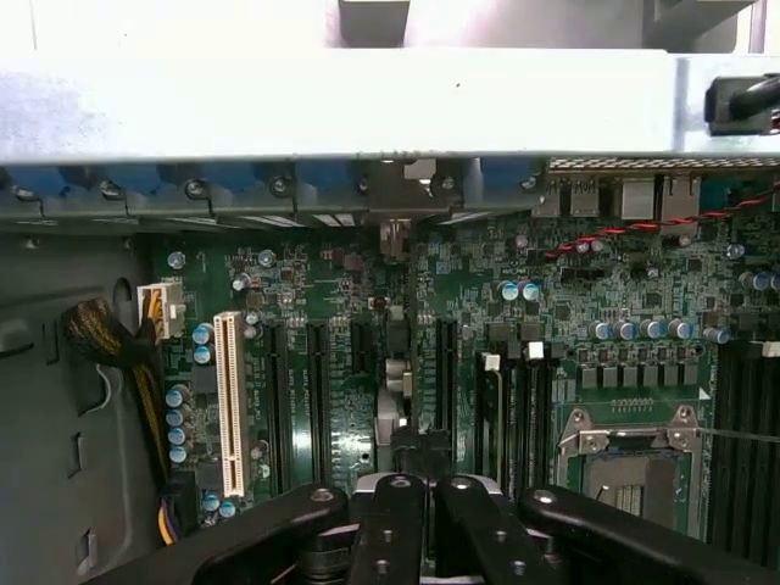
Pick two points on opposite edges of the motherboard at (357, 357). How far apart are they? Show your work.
Physical span ≈ 27.5 cm
Edges: (163, 357), (718, 357)
Apparent span = 718 − 163 = 555 px
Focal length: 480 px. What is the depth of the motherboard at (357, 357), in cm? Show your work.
Distance from the camera = focal length × physical span / apparent span = 480 × 27.5 / 555 = 23.8 cm
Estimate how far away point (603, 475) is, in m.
0.24
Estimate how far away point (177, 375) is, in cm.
22.8
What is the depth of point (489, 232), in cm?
22.9
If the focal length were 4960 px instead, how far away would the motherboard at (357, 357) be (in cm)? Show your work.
Distance from the camera = focal length × physical span / apparent span = 4960 × 27.5 / 555 = 245.8 cm
